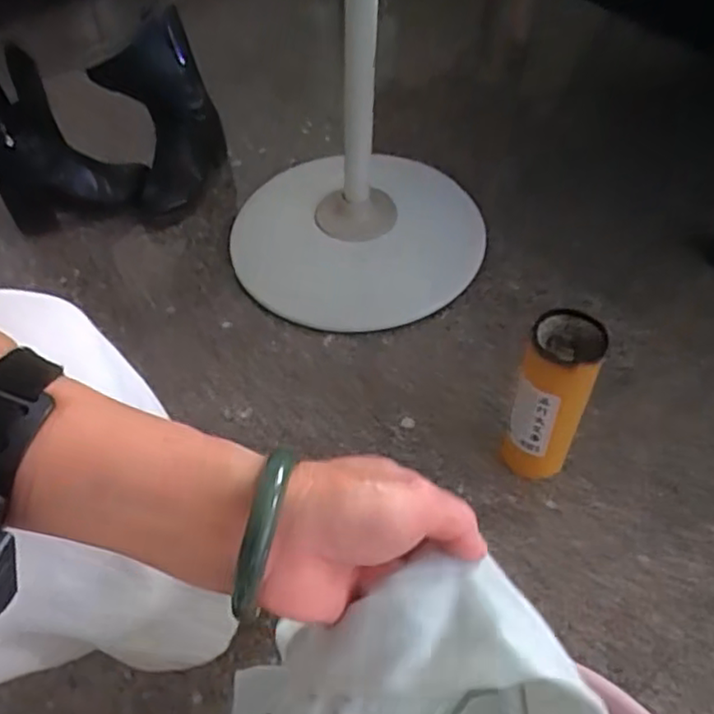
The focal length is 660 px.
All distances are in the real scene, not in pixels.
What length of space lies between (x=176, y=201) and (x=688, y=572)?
88.4 centimetres

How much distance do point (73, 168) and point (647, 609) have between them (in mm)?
983

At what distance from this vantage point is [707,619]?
0.677 metres

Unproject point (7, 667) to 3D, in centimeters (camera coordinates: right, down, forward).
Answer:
(-23.7, 21.1, 44.5)

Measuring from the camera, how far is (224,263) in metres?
1.038

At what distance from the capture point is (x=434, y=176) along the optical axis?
3.652 ft

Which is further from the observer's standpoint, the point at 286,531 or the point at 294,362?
the point at 294,362

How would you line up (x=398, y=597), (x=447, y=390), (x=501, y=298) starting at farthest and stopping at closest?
(x=501, y=298) > (x=447, y=390) > (x=398, y=597)

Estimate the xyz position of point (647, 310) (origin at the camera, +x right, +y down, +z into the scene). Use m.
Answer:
(0.415, -0.066, 0.941)

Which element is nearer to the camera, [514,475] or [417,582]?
[417,582]

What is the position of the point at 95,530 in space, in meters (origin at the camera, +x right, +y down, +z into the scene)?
(-0.101, 0.067, 0.253)

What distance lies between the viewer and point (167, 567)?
258 millimetres

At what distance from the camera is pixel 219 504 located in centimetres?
24.9

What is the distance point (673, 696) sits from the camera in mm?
633

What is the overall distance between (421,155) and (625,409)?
64.4 cm

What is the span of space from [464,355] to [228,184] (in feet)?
1.668

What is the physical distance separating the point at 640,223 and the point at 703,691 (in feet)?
2.452

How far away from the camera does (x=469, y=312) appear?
957 millimetres

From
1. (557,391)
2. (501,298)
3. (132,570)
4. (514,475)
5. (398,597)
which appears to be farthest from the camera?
(501,298)

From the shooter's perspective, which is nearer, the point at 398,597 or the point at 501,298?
the point at 398,597

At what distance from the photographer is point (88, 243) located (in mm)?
1116

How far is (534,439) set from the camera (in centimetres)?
71.3

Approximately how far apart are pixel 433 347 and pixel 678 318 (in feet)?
1.142
